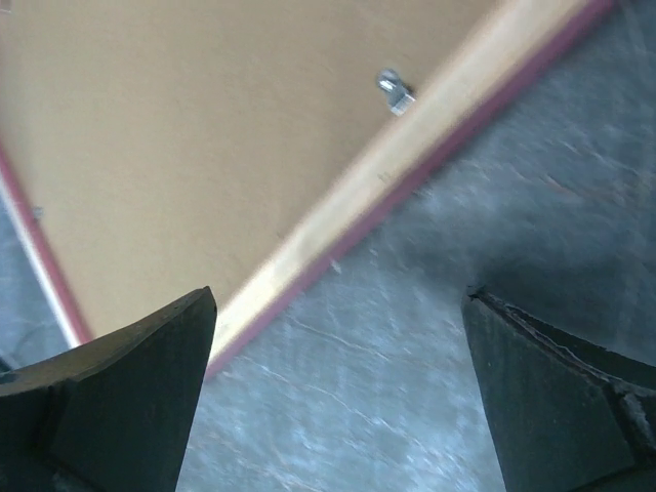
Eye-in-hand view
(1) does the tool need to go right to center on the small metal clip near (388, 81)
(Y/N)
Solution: Y
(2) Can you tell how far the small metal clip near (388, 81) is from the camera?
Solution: 156 millimeters
